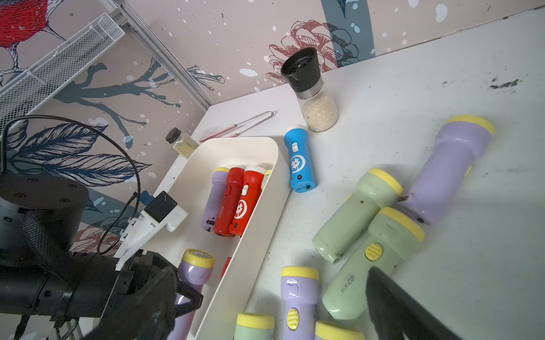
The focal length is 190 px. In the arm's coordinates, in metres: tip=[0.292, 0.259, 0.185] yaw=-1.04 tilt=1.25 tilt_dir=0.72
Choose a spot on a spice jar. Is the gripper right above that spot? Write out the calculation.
Spice jar: pixel (299, 71)
Where the gripper would land: (342, 315)
Offset right in the picture ≈ 0.025 m, after correcting for the viewing angle (in raw pixels, the point is left of the landing spot)
Offset up in the picture ≈ 0.268 m
Picture right, in the arm's axes = (cos(yaw), sin(yaw)) = (cos(-1.04), sin(-1.04)) = (0.506, -0.862)
Picture up, in the arm's axes = (-sin(yaw), cos(yaw)) = (0.862, 0.506)
Move = offset right × picture right + offset up × picture up = 0.025 × (0.506, -0.862) + 0.268 × (0.862, 0.506) = (0.244, 0.114) m
New position = tip + move = (0.292, 0.259) + (0.244, 0.114) = (0.536, 0.373) m
Distance to move = √(0.244² + 0.114²) = 0.269 m
Lined up (within 0.02 m)? 0.269 ≥ 0.02, so no
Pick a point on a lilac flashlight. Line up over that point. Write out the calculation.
Lilac flashlight: pixel (299, 288)
Where the gripper would land: (342, 315)
Offset right in the picture ≈ -0.038 m
Offset up in the picture ≈ 0.022 m
Picture right, in the arm's axes = (cos(yaw), sin(yaw)) = (cos(-1.04), sin(-1.04)) = (0.506, -0.862)
Picture up, in the arm's axes = (-sin(yaw), cos(yaw)) = (0.862, 0.506)
Move = offset right × picture right + offset up × picture up = -0.038 × (0.506, -0.862) + 0.022 × (0.862, 0.506) = (0.000, 0.044) m
New position = tip + move = (0.292, 0.259) + (0.000, 0.044) = (0.292, 0.303) m
Distance to move = √(0.000² + 0.044²) = 0.044 m
Lined up before moving (within 0.02 m)? 0.044 ≥ 0.02, so no
